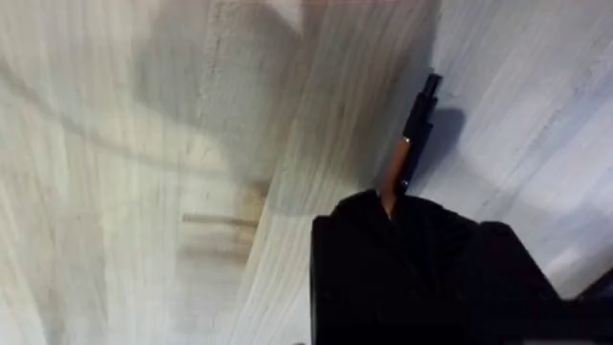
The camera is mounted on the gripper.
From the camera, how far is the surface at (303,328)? Around 300 mm.
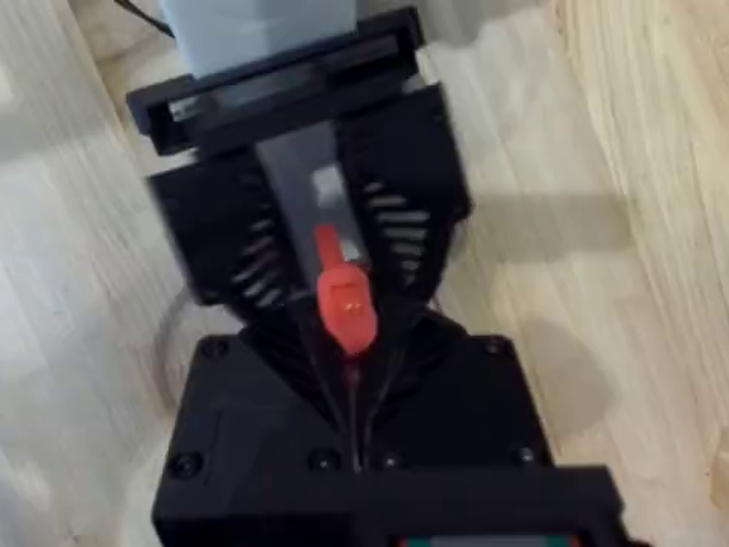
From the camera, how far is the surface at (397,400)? Around 154 mm.
